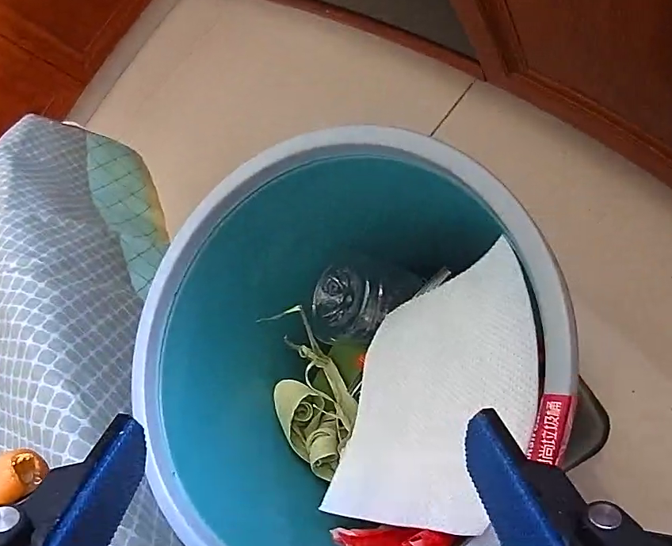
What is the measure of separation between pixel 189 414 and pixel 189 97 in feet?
3.152

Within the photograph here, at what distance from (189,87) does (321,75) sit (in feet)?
1.296

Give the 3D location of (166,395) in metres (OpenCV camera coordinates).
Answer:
(-0.098, 0.071, 0.265)

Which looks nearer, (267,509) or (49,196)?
(267,509)

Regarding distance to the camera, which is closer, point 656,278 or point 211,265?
point 211,265

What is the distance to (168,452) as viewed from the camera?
0.808 ft

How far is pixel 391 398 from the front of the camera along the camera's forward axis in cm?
26.0

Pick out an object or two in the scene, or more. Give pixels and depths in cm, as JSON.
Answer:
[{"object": "bin", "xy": [154, 336], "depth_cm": 26.7}]

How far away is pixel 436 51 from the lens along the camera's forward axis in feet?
2.057

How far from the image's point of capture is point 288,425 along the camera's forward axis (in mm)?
324

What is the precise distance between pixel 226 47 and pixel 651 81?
3.140ft

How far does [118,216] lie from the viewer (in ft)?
1.482

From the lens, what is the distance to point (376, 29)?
0.702 meters

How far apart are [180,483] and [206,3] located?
50.93 inches

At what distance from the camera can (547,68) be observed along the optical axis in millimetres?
458

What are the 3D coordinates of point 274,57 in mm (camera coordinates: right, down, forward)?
(-123, -451, 942)

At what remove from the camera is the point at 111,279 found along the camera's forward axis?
0.345m

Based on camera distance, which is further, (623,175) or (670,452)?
(623,175)
